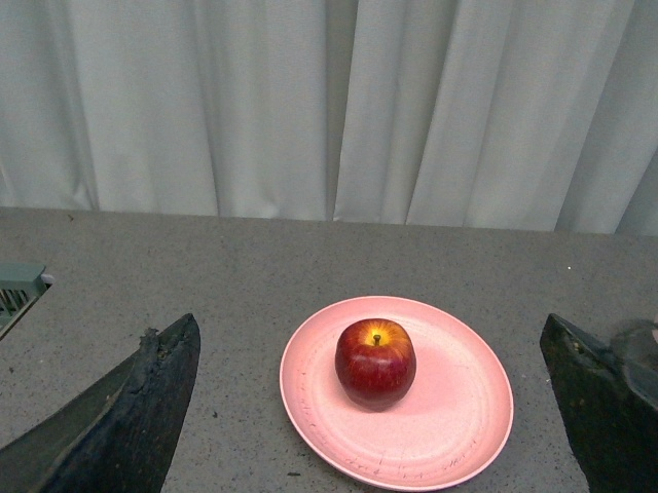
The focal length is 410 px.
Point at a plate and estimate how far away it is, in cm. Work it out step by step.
Pixel: (430, 442)
Edge pixels: (288, 343), (504, 444)
Apparent size = sqrt((504 - 288)^2 + (444 - 343)^2) = 238 px
True size: about 22.3 cm
Distance = focal length * true size / apparent size = 410 * 22.3 / 238 = 38.4 cm
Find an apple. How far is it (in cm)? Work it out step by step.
Pixel: (375, 354)
Edge pixels: (375, 318), (375, 409)
Apparent size = 409 - 318 = 91 px
True size: about 8.4 cm
Distance = focal length * true size / apparent size = 410 * 8.4 / 91 = 37.8 cm
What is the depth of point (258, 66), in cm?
58.2
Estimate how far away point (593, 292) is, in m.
0.59
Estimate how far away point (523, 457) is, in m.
0.37
